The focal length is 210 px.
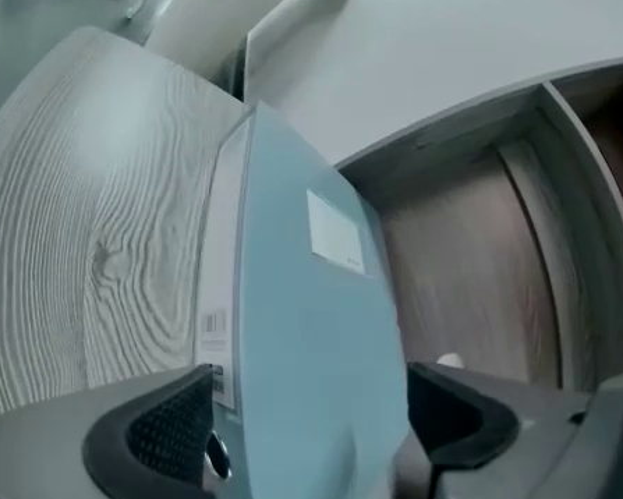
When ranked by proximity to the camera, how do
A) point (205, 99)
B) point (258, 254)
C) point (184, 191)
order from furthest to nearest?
point (205, 99), point (184, 191), point (258, 254)

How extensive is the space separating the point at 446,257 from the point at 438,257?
0.044 ft

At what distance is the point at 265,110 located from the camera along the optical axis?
163mm

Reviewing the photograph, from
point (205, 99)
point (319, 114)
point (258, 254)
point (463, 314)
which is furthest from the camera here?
point (319, 114)

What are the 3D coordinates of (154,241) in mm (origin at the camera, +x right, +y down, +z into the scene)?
(-100, -6, 117)

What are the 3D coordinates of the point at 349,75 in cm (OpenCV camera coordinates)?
(9.9, -48.2, 48.9)

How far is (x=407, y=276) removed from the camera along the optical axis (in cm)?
33.4

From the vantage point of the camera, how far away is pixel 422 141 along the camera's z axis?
24.3cm

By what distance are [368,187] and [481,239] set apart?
0.646 ft

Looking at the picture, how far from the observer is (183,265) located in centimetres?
12.8

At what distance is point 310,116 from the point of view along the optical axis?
558 mm

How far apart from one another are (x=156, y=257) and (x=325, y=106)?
1.932 ft

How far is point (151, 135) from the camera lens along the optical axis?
0.427 feet

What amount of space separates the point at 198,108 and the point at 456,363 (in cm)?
47.1

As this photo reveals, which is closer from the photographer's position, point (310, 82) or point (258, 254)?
point (258, 254)

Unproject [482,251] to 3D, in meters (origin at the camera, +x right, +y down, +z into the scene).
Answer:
(0.258, 0.000, 0.264)

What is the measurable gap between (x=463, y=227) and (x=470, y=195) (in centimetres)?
5.4

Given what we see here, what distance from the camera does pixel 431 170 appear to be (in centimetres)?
30.0

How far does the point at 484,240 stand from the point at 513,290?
87 millimetres

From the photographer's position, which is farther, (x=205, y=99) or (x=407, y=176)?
(x=407, y=176)

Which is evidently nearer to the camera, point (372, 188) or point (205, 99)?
point (205, 99)

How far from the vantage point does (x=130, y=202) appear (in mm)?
110

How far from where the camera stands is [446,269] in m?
0.296
